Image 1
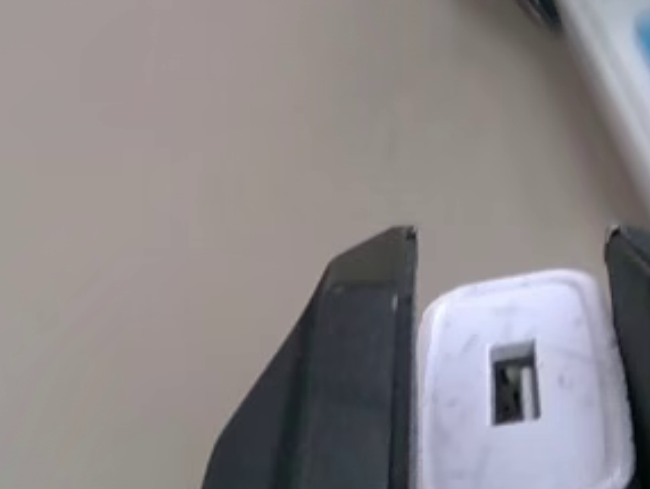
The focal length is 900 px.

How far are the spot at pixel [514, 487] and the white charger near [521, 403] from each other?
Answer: 1 cm
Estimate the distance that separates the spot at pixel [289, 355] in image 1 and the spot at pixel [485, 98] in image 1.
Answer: 21 cm
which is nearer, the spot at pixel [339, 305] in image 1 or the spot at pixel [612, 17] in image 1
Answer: The spot at pixel [339, 305] in image 1
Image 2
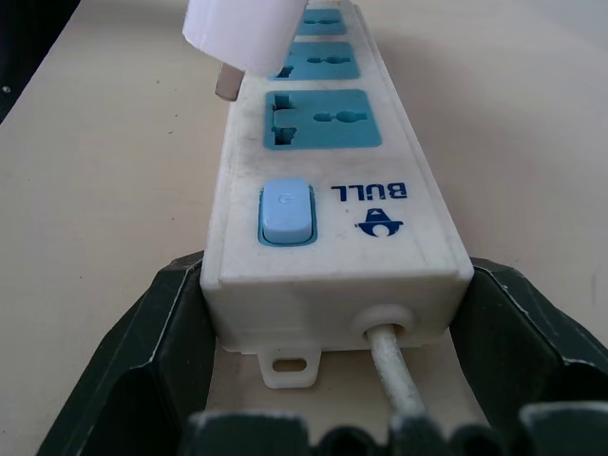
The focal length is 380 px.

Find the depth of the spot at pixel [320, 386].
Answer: 10 cm
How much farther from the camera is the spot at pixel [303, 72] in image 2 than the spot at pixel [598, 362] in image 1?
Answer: 4 cm
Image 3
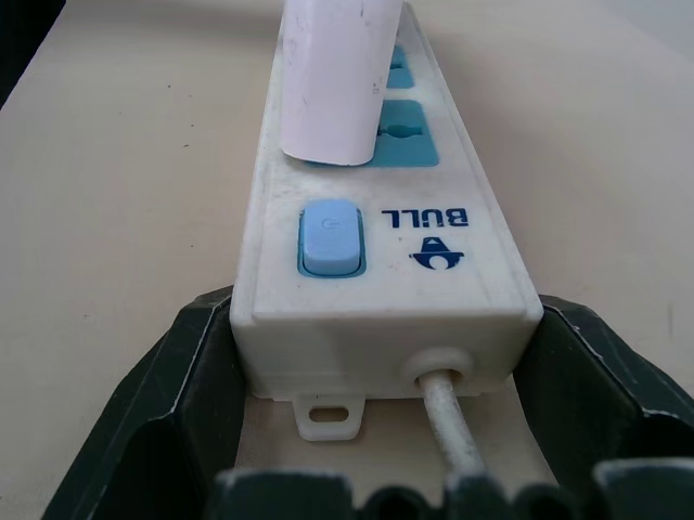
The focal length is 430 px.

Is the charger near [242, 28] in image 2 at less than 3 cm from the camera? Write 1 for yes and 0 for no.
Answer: 0
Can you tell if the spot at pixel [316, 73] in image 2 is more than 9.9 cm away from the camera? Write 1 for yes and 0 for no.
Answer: 1
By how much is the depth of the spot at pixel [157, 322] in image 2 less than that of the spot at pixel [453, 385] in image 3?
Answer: 2 cm
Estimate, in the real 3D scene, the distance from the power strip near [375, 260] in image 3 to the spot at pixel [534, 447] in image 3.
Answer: 6 cm
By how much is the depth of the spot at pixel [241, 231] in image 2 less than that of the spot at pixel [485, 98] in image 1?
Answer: 20 cm
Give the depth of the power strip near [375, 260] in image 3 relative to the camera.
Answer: 8 cm
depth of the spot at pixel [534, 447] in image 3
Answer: 9 cm
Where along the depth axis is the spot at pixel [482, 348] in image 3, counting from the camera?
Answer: 8 cm
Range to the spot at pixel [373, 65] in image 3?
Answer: 8 cm
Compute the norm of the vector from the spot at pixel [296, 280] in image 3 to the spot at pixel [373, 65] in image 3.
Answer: 5 cm
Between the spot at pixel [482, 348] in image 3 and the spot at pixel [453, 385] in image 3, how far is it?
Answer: 1 cm
